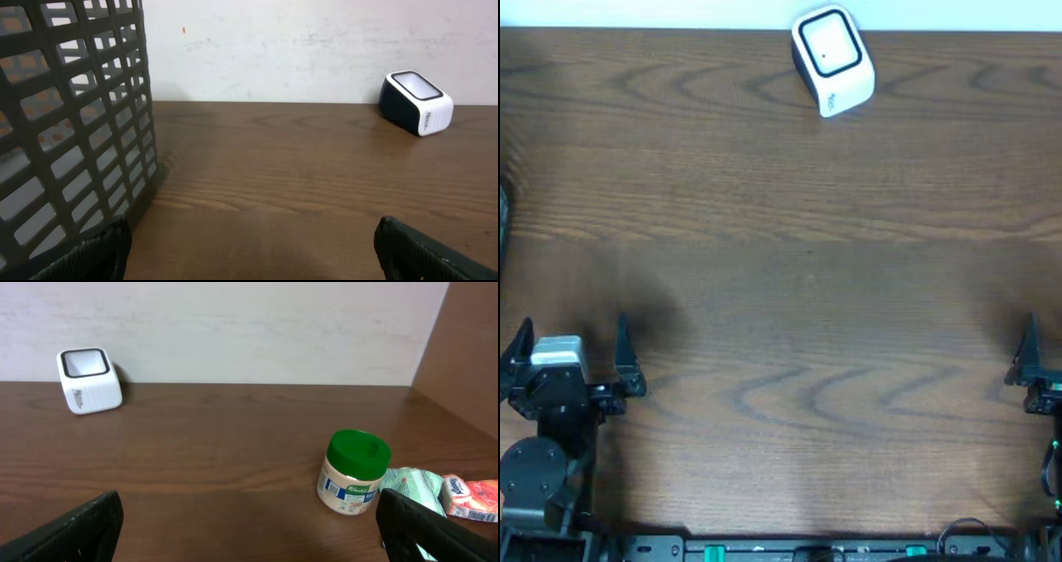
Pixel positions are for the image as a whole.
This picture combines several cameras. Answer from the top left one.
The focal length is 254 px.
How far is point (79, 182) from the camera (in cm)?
20.0
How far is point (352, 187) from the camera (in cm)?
35.7
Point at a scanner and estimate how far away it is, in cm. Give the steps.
Pixel: (417, 102)
Edges: (382, 86), (450, 122)
Size in the image = √((450 - 382)² + (122 - 86)²) = 77 px
Real size ≈ 13.9 cm
Depth = focal length × real size / size in the image = 254 × 13.9 / 77 = 45.9 cm
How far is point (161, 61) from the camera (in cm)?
58.4
